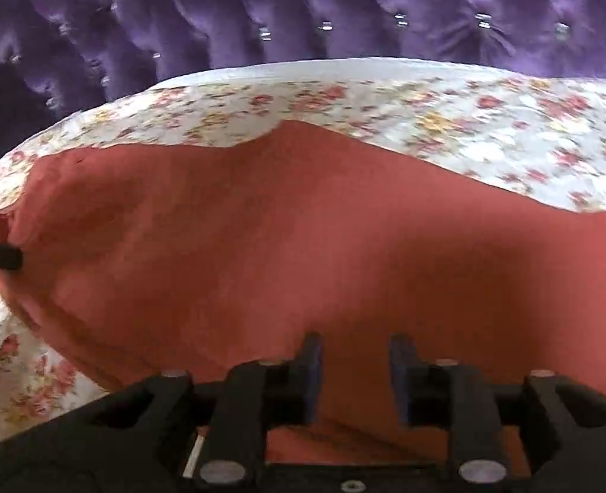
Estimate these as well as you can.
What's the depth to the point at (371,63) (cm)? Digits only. 47.7
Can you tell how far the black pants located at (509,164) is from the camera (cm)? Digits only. can't see any black pants
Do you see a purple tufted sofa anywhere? yes
